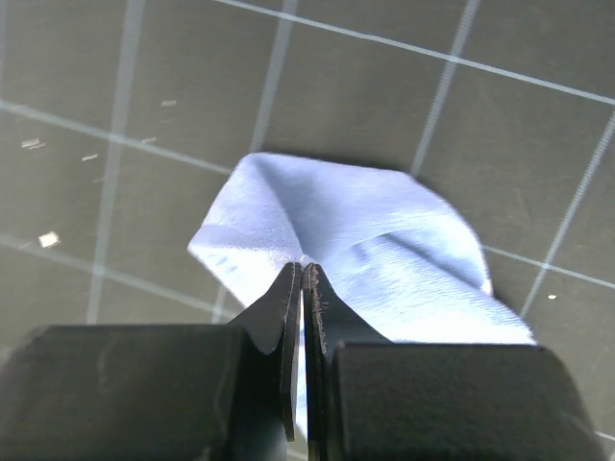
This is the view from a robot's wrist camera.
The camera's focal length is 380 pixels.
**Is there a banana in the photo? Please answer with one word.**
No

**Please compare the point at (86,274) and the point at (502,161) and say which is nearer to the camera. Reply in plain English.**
Measured from the camera, the closer of the point at (86,274) and the point at (502,161) is the point at (502,161).

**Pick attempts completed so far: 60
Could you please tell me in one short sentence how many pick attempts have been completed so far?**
So far, 60 pick attempts have been completed.

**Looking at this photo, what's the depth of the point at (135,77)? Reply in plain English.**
The point at (135,77) sits 10.4 inches from the camera.

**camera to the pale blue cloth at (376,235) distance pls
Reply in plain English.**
The range from the camera to the pale blue cloth at (376,235) is 9.4 inches.

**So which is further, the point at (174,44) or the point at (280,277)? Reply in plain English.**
In terms of distance to the camera, between the point at (174,44) and the point at (280,277) the larger belongs to the point at (174,44).

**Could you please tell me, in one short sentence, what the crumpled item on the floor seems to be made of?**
It seems to be made of soft fabric.

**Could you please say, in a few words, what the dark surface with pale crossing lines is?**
A dark tiled floor

